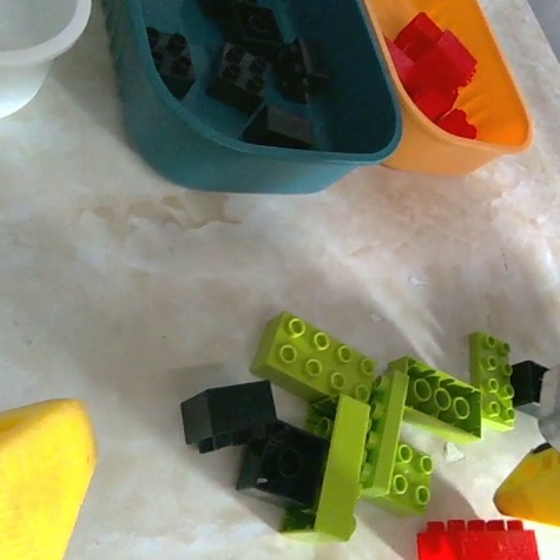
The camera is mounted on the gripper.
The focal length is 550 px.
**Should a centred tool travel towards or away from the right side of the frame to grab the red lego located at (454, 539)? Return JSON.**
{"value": "towards"}

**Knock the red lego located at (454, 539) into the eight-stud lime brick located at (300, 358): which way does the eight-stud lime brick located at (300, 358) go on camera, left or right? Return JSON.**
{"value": "left"}

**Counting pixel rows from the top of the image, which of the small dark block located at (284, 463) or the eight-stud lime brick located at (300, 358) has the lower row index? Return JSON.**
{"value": "the eight-stud lime brick"}

